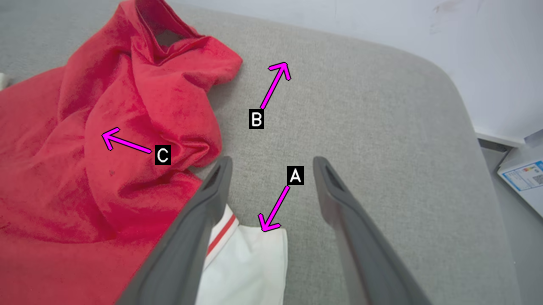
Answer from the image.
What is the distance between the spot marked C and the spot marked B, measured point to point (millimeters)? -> 208
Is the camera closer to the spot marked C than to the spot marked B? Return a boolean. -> true
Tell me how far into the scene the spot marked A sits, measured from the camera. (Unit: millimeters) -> 171
